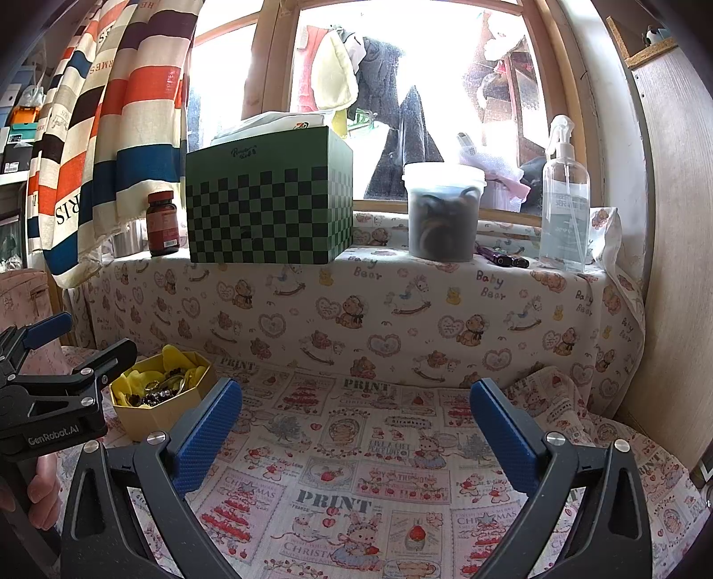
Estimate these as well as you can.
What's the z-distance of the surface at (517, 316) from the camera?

about 26 cm

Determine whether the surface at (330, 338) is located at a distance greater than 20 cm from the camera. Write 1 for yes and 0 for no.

1

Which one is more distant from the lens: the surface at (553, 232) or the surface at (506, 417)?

the surface at (553, 232)

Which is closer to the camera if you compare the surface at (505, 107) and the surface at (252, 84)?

the surface at (252, 84)

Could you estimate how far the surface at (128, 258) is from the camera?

about 35 cm

